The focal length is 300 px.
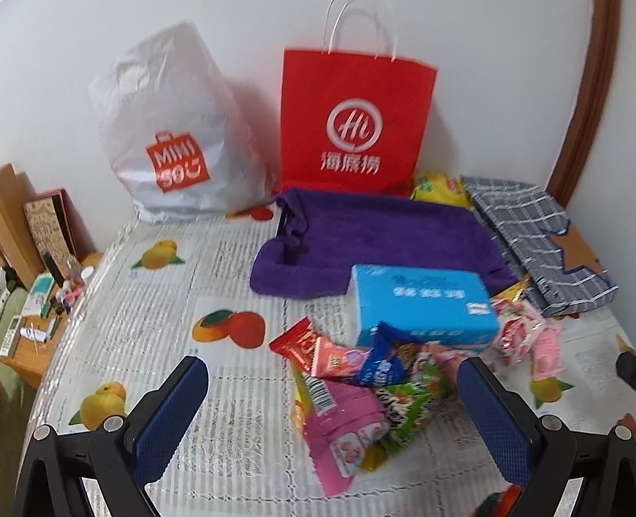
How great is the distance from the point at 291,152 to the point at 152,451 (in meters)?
0.454

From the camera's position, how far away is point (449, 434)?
22.2 cm

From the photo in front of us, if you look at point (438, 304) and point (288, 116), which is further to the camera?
point (288, 116)

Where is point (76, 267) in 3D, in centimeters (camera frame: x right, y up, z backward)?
(-57.2, -1.2, -53.7)

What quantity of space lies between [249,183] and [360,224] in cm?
19.2

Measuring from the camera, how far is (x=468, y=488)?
179mm

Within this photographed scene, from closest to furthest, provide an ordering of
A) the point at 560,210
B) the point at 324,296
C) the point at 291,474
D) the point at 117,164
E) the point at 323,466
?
1. the point at 323,466
2. the point at 291,474
3. the point at 324,296
4. the point at 117,164
5. the point at 560,210

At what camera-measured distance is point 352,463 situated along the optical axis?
0.159 m

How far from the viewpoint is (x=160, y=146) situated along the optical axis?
14.98 inches

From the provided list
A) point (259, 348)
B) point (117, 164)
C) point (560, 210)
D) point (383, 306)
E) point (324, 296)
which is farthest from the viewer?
point (560, 210)

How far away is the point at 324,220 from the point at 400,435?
34.6 cm

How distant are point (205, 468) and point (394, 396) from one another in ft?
0.569

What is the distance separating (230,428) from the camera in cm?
22.5

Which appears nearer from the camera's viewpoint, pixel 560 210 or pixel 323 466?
pixel 323 466

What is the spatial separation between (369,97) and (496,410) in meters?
0.435

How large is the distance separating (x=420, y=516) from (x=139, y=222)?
568 millimetres

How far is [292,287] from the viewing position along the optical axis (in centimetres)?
34.3

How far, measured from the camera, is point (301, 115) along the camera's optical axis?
0.418 metres

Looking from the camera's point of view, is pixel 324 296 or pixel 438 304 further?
pixel 324 296

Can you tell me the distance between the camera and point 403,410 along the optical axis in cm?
21.3

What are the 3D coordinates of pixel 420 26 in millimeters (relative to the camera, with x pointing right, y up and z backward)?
(175, 422, -396)

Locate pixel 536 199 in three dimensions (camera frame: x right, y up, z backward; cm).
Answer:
(46.8, 13.6, -51.2)

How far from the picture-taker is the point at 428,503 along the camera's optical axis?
0.173 m
